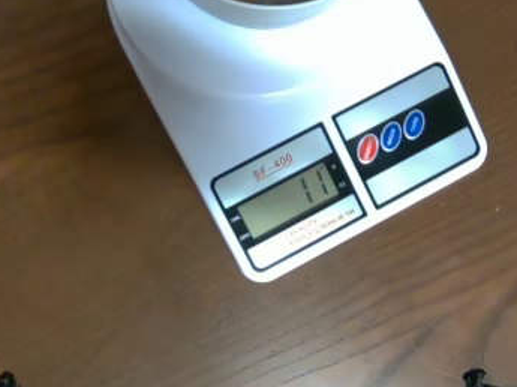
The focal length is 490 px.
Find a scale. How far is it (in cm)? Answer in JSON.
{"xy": [306, 93], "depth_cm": 25.3}
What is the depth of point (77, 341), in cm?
26.8
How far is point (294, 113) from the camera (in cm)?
25.4
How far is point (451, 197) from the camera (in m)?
0.280
